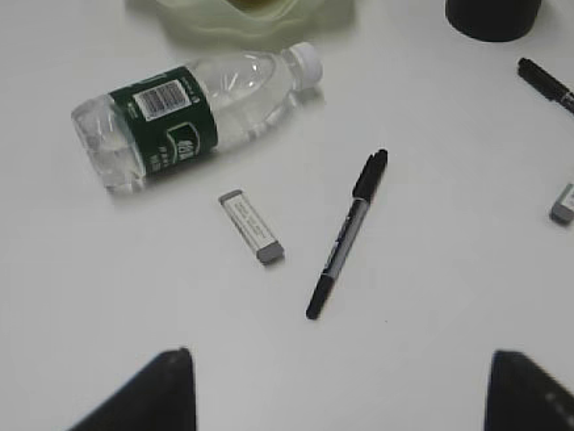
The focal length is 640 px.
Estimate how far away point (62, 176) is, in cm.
44.7
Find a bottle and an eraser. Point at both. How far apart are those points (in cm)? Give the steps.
Bottle: at (154, 125), depth ≈ 41.0 cm
Eraser: at (262, 241), depth ≈ 40.8 cm
Difference in the image plane ≈ 10.0 cm
Depth difference = 41.0 − 40.8 = 0.2 cm
Distance = √(difference in the image plane² + depth difference²) = √(10.0² + 0.2²) = 10.0 cm
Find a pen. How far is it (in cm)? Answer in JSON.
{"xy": [529, 70], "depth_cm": 51.0}
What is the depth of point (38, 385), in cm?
36.1
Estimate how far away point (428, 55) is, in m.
0.529
